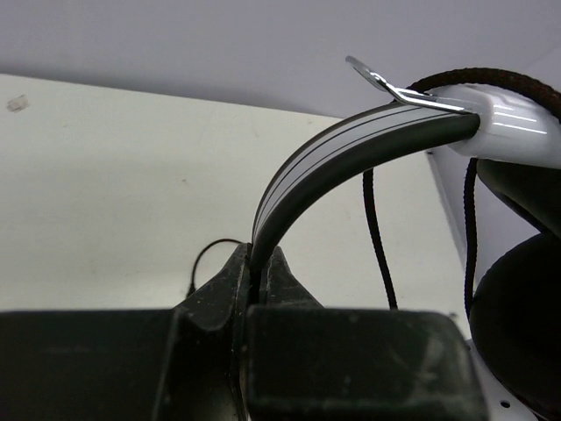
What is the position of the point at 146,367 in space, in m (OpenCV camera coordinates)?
(-0.012, 0.014, 0.032)

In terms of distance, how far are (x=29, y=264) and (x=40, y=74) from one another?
0.303 metres

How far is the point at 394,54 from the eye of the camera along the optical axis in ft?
2.016

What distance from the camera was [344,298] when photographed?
0.608m

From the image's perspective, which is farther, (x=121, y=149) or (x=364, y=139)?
(x=121, y=149)

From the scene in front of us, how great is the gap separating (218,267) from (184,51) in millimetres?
344

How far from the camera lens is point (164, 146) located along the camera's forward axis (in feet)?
1.878

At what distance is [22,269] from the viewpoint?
438mm

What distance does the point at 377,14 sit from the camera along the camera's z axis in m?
0.526

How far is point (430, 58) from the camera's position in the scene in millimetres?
636

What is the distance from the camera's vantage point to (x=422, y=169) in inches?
31.98

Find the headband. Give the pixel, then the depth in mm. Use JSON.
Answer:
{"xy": [351, 145], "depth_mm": 99}

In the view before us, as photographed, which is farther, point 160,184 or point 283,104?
point 283,104

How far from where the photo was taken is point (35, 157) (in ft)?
1.605

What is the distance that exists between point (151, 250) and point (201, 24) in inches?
13.32

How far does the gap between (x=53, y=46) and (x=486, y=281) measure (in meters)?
0.602

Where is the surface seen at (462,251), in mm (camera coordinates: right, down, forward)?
(424, 84, 769)

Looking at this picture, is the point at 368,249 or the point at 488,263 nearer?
the point at 368,249
